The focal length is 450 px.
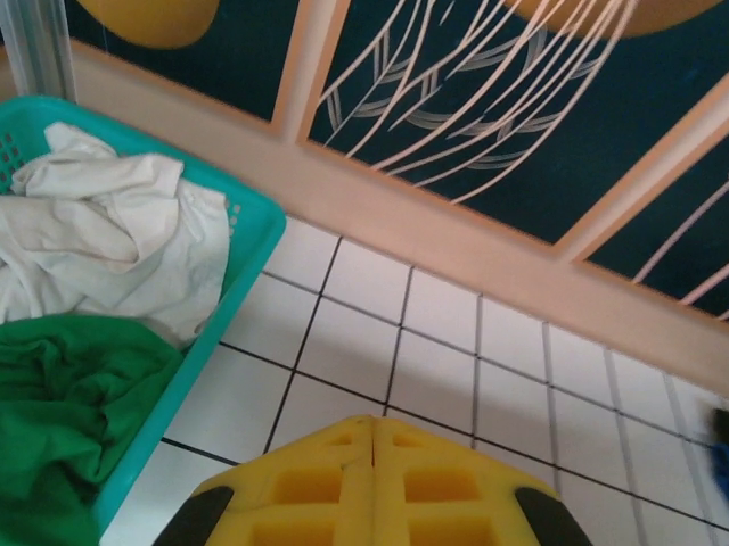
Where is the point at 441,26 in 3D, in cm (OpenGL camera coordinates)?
(6.7, 21.1, -37.9)

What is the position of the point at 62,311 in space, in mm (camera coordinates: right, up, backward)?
(-236, -28, -350)

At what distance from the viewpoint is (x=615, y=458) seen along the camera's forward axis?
0.513 m

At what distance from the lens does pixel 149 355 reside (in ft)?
1.169

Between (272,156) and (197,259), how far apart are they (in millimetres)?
154

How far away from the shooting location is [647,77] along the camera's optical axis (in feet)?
1.235

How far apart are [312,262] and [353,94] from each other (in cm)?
19.3

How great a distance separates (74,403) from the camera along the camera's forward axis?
27.3 cm

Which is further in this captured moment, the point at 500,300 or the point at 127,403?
the point at 500,300

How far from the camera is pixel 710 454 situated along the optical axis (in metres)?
0.568

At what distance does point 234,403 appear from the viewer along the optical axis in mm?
404

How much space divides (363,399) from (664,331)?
0.421 meters

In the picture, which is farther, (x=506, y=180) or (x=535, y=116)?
(x=506, y=180)

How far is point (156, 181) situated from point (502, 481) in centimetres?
39.8

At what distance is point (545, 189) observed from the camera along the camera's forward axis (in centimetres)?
47.2

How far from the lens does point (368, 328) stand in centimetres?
50.4

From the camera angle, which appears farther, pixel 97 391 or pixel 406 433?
pixel 97 391

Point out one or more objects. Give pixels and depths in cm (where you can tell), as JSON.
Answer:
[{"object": "crumpled white t-shirt", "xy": [115, 223], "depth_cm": 39.5}, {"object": "green t-shirt", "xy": [70, 398]}]
